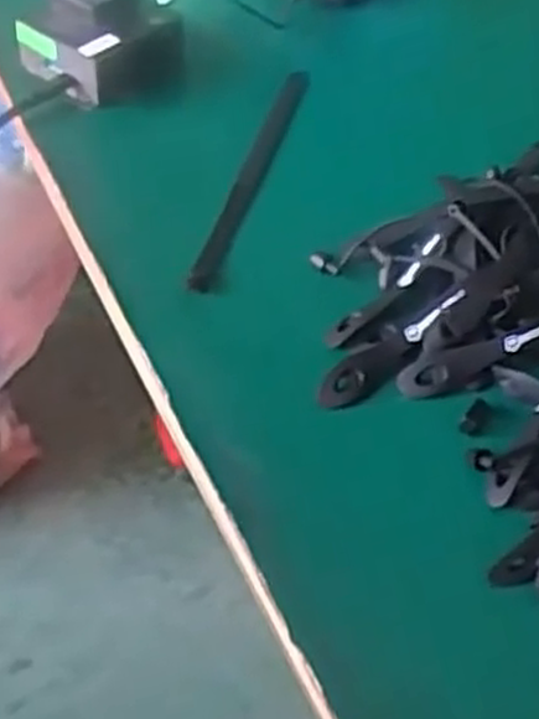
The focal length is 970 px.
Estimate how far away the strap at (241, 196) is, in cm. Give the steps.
Edges: (304, 72), (197, 292)
True size ≈ 14.2 cm
Size in the image = √((304 - 197)² + (292 - 72)²) = 245 px
Distance = focal length × true size / size in the image = 970 × 14.2 / 245 = 56.2 cm
